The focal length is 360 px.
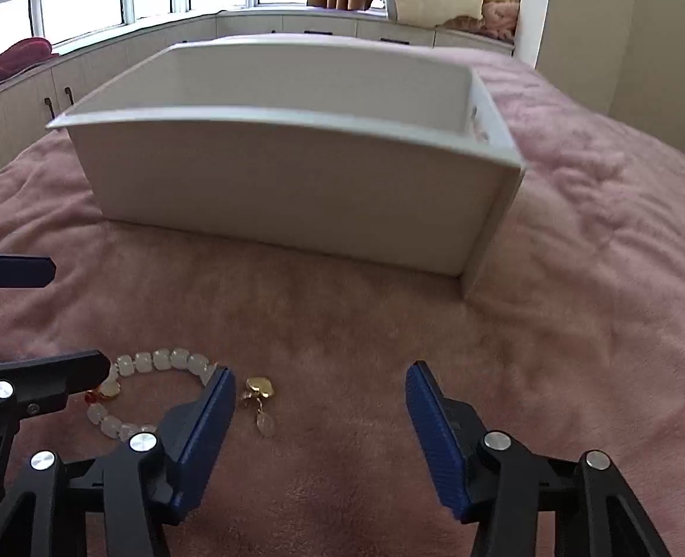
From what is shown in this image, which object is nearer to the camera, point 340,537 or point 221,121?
point 340,537

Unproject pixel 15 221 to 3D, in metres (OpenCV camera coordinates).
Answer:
(-0.296, -0.052, 0.225)

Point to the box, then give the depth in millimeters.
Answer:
(294,179), 190 millimeters

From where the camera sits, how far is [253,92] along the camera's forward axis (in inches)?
11.89

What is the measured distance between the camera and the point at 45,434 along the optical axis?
123mm

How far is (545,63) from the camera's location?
1039mm

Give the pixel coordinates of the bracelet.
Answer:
(148, 386)

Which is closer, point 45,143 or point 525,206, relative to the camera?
point 525,206

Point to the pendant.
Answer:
[260, 394]

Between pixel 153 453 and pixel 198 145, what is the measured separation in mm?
164

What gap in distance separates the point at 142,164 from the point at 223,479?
0.188m

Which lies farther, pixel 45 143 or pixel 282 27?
pixel 282 27

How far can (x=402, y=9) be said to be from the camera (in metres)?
1.236

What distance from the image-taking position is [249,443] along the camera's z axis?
0.143m

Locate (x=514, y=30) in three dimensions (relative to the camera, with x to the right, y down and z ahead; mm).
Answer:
(818, -1139, 1248)

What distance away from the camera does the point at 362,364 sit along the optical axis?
6.94 inches

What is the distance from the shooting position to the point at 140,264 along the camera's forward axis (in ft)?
0.690

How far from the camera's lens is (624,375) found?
0.153 m

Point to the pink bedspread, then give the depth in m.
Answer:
(588,327), 0.182 m

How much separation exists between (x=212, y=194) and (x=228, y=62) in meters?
0.170

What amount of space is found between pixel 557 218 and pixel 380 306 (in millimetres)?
183
